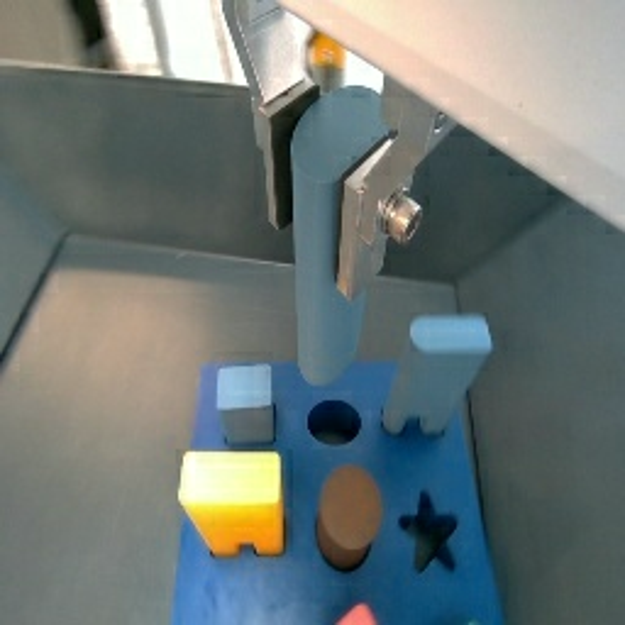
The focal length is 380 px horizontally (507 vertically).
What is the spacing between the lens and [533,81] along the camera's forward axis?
0.06 m

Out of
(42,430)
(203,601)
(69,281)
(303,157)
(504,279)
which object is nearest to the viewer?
(303,157)

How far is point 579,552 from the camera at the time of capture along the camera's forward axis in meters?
0.28

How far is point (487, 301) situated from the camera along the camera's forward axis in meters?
0.41

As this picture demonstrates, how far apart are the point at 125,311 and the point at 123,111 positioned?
16.0 centimetres

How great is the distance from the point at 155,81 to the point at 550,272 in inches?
15.92

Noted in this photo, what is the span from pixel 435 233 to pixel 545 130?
382 millimetres

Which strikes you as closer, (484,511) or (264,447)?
(264,447)

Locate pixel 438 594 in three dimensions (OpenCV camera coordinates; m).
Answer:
(0.095, 0.152, 0.270)

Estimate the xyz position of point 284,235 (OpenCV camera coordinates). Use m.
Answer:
(-0.025, -0.067, 0.446)

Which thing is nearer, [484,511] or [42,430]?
[484,511]

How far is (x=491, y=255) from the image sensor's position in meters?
0.43

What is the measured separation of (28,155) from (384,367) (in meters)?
0.42

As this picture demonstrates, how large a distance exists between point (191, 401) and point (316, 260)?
0.28 metres

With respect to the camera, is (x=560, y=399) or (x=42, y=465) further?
(x=42, y=465)

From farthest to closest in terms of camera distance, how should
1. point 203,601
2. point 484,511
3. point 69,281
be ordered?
point 69,281
point 484,511
point 203,601

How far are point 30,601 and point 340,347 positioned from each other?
31.3cm

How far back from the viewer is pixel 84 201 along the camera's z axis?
1.457ft

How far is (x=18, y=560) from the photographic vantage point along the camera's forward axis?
317 millimetres

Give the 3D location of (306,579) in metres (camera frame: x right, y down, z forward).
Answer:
(0.001, 0.144, 0.272)

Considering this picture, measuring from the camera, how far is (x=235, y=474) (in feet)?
0.67

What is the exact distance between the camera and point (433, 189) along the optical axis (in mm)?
400

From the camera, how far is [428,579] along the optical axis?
0.27 metres
